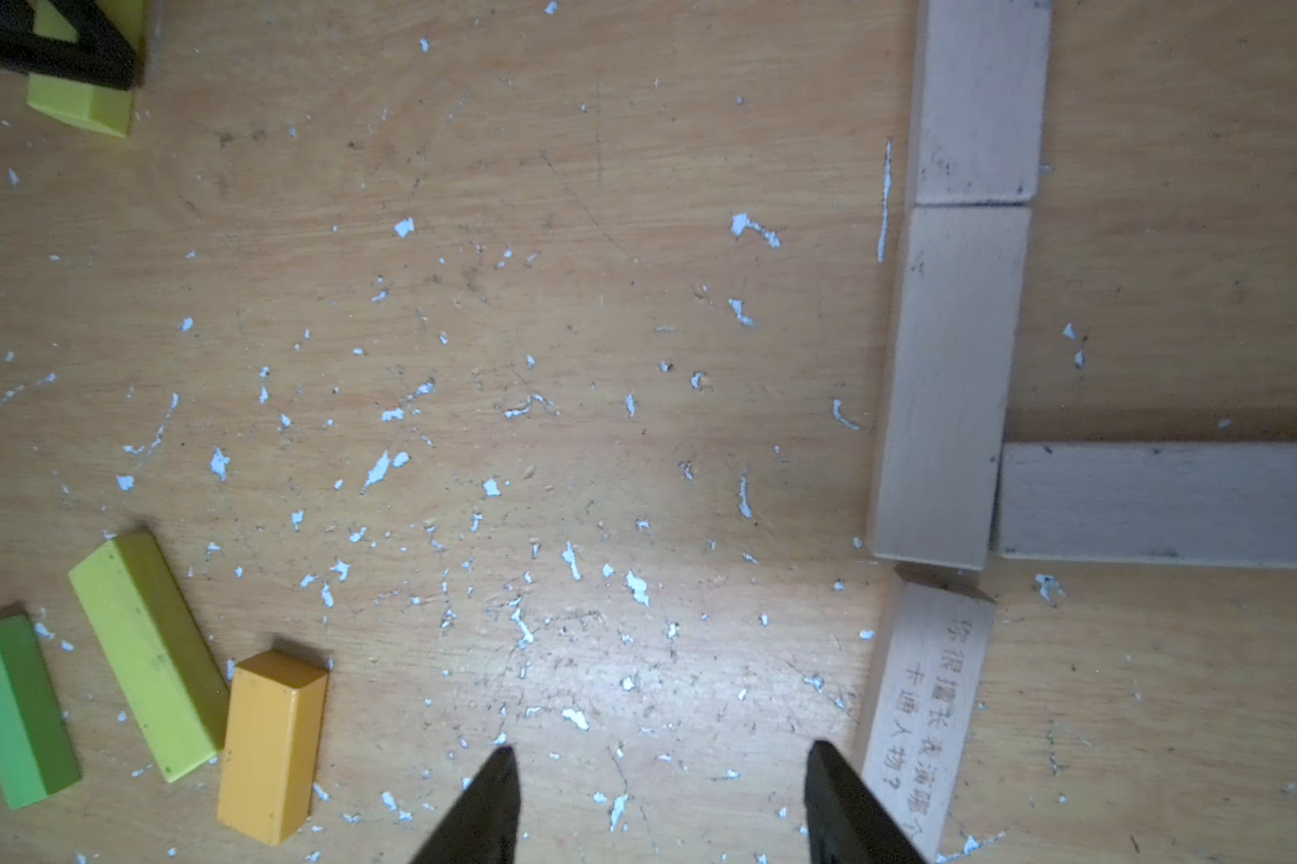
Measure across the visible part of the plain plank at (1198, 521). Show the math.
Actual size: about 2.8 cm
Endpoints: (1198, 564), (1199, 444)
Size in the image = sqrt((1199 - 1198)^2 + (564 - 444)^2) = 120 px
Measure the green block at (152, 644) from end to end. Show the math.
Actual size: about 8.8 cm
Endpoints: (105, 543), (208, 760)
Size in the image = sqrt((208 - 105)^2 + (760 - 543)^2) = 240 px
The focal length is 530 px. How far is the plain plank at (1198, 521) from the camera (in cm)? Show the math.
Depth = focal length * actual size / size in the image = 530 * 2.8 / 120 = 12.4 cm
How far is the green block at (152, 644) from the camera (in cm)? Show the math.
Depth = focal length * actual size / size in the image = 530 * 8.8 / 240 = 19.4 cm
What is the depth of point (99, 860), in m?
0.239
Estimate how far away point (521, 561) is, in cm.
18.6
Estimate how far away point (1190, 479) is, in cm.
13.1
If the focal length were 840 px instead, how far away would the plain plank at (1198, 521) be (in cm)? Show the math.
Depth = focal length * actual size / size in the image = 840 * 2.8 / 120 = 19.6 cm
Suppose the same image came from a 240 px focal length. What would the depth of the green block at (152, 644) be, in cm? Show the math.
Depth = focal length * actual size / size in the image = 240 * 8.8 / 240 = 8.8 cm
